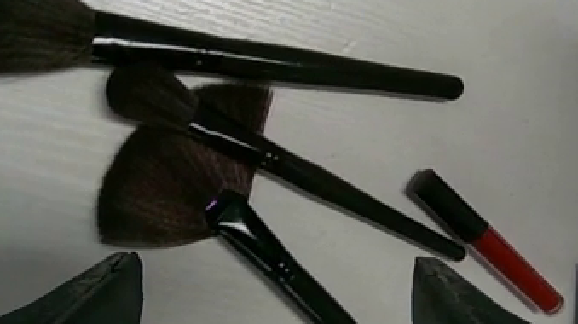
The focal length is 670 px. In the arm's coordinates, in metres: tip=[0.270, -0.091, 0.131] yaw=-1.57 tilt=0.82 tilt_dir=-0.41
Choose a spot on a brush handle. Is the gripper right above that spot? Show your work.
Brush handle: at (232, 219)
Going straight down, the gripper lands at: (172, 200)
Error right in the image ≈ 0.023 m
Error up in the image ≈ -0.009 m
Image right, in the arm's axes = (cos(yaw), sin(yaw)) = (cos(-1.57), sin(-1.57)) = (0.001, -1.000)
Image up, in the arm's axes = (-sin(yaw), cos(yaw)) = (1.000, 0.001)
Move = error right · image right + error up · image up = 0.023 · (0.001, -1.000) + (-0.009) · (1.000, 0.001) = (-0.009, -0.023) m
Goal = tip + move = (0.270, -0.091) + (-0.009, -0.023) = (0.261, -0.114) m
Distance to move = √((-0.009)² + (-0.023)²) = 0.025 m
Lined up (within 0.02 m)? 0.025 ≥ 0.02, so no
